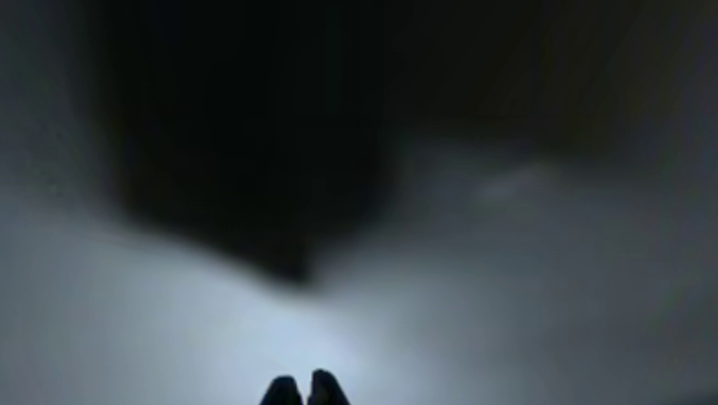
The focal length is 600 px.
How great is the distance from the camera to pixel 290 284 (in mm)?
107

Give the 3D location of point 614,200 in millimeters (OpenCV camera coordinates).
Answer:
(44, 0, 109)

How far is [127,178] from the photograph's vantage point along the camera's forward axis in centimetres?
9.8

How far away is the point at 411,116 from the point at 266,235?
0.032 meters

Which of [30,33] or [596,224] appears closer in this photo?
[30,33]

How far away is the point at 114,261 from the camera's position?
0.104 m

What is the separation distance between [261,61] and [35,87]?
0.037 m

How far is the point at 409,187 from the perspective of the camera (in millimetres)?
101

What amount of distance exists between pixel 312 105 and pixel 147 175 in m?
0.030

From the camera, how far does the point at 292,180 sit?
10.0cm

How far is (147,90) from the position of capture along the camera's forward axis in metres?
0.093

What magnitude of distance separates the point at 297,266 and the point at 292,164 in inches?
0.75

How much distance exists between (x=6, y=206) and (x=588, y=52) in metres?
0.101

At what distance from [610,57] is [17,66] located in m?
0.095

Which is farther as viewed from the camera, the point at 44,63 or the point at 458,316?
the point at 458,316

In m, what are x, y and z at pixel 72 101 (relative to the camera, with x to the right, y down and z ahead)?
(-0.047, -0.016, 0.092)

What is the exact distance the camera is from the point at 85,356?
11.2 cm

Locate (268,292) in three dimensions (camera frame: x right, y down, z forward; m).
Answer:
(-0.017, 0.016, 0.108)

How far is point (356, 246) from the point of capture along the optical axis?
105 millimetres

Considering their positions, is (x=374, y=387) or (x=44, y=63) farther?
(x=374, y=387)

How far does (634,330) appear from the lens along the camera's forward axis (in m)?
0.119
